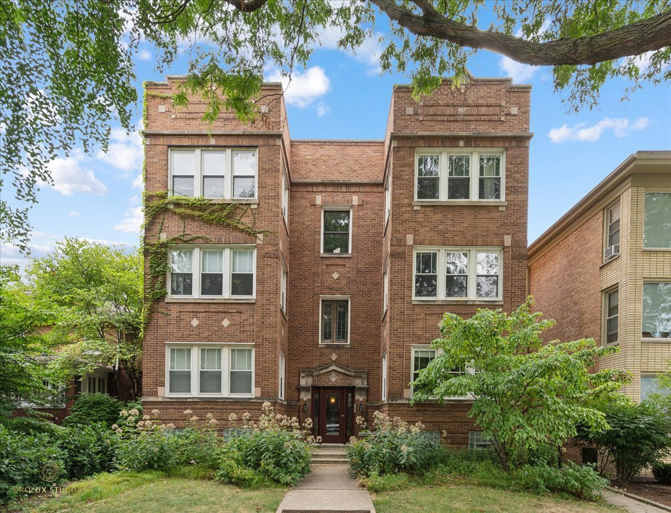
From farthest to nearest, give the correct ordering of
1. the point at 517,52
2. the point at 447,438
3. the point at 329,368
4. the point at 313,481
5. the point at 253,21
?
the point at 329,368 → the point at 447,438 → the point at 313,481 → the point at 253,21 → the point at 517,52

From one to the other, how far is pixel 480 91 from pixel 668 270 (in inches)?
307

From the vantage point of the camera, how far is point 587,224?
18203 millimetres

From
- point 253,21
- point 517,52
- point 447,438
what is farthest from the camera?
point 447,438

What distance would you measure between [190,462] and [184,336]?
4.25 metres

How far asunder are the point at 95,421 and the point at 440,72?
18.1 metres

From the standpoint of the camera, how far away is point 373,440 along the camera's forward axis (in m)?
12.8

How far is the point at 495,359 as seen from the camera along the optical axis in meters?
12.3

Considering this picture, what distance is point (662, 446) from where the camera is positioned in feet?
42.0

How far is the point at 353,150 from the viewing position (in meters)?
19.6

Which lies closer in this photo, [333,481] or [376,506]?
[376,506]

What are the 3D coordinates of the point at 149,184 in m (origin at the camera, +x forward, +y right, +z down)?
(16.19, -5.89, -2.29)

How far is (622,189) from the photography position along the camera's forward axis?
1586 cm

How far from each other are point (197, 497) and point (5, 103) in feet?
25.3

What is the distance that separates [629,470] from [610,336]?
4474mm

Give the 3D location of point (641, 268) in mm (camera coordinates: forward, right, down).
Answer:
(15297, 9128, 359)

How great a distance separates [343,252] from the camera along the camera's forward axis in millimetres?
19094

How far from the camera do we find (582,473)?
36.8 feet

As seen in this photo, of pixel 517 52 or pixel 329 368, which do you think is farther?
pixel 329 368

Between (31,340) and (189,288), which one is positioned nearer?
(31,340)

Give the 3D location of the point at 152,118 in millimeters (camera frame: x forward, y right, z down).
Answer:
(16219, -5800, -4383)

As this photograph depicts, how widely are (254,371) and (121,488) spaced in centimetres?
567

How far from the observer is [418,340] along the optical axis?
1577 centimetres
